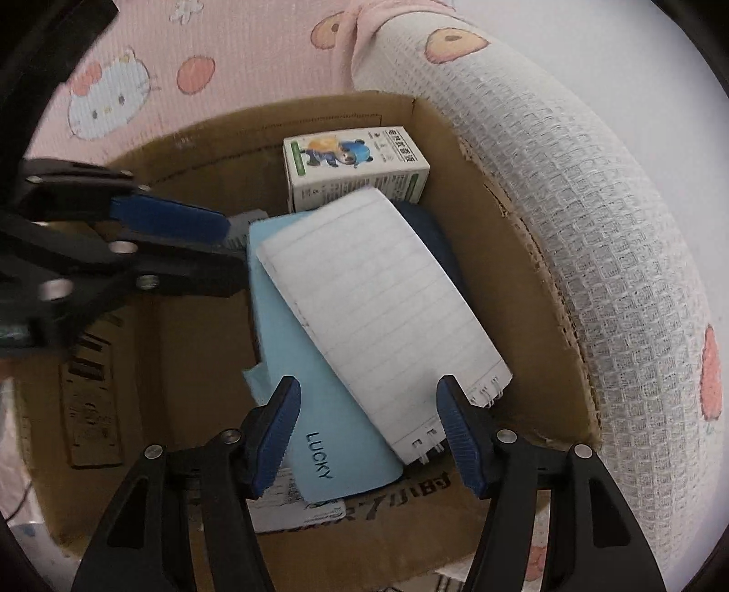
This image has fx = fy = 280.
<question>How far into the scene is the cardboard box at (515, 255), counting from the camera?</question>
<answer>About 5.2 inches.</answer>
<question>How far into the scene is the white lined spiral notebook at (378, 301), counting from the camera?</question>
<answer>About 5.9 inches.</answer>
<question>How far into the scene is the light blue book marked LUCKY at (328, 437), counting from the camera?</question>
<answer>About 5.4 inches.</answer>
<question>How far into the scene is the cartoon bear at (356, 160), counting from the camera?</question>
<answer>About 6.5 inches.</answer>
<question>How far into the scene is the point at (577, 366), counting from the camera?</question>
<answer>About 4.2 inches.</answer>
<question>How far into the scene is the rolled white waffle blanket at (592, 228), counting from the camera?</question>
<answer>About 4.1 inches.</answer>
